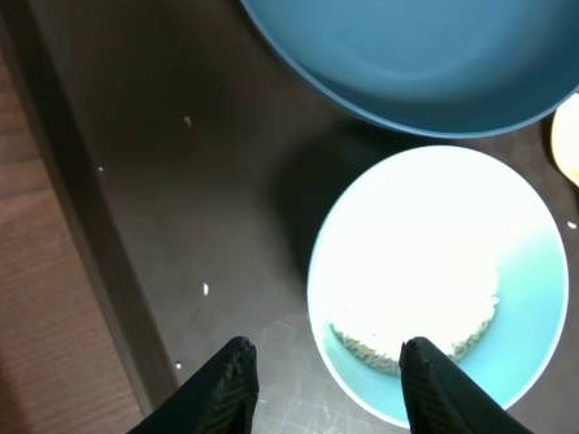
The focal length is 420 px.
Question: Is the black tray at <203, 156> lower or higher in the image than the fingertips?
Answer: Higher.

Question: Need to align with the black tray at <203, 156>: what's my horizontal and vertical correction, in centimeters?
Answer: Left 5.9 centimeters, up 0.5 centimeters.

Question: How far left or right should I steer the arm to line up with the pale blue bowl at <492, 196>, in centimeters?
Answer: Right 7.8 centimeters.

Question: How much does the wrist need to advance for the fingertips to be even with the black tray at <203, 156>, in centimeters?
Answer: 12.4 centimeters.

